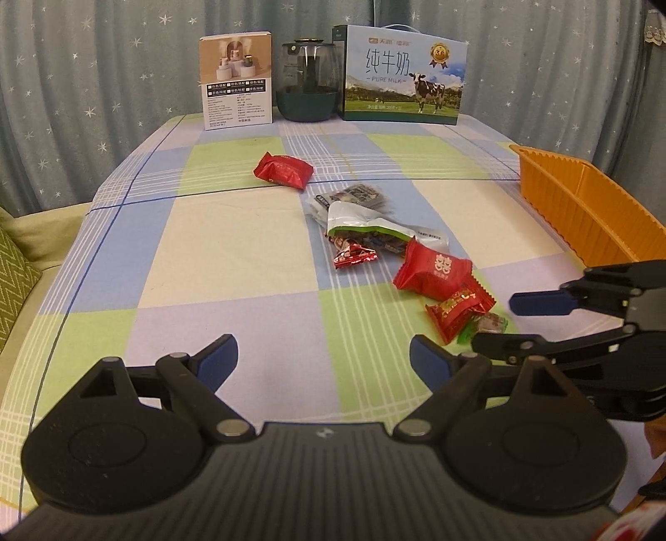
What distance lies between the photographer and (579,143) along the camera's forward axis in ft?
2.810

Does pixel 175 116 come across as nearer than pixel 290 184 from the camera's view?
No

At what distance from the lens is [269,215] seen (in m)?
0.313

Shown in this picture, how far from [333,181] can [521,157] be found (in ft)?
0.851

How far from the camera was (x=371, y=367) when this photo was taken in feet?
0.618

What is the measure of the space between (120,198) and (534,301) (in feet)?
1.504

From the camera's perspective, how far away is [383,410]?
0.166 meters

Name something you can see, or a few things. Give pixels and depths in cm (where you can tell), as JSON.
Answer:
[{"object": "dark jar", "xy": [309, 83], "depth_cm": 51.7}, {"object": "green candy", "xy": [485, 327]}, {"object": "white box", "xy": [237, 80], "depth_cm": 48.2}, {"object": "milk carton", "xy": [401, 75], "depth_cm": 53.2}]

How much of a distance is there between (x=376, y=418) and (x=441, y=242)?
15.9 centimetres

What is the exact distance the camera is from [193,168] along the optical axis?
1.295 feet

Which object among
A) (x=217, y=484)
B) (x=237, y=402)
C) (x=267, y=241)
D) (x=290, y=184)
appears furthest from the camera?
(x=290, y=184)

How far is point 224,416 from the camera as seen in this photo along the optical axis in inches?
2.48

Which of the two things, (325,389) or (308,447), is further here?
(325,389)

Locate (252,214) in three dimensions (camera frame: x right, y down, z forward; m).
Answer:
(-0.075, -0.051, 0.313)

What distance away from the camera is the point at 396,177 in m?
0.386

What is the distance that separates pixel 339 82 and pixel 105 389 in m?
0.616

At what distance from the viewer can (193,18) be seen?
1.724 ft

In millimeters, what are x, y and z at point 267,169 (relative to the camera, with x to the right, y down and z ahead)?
(-66, -110, 346)
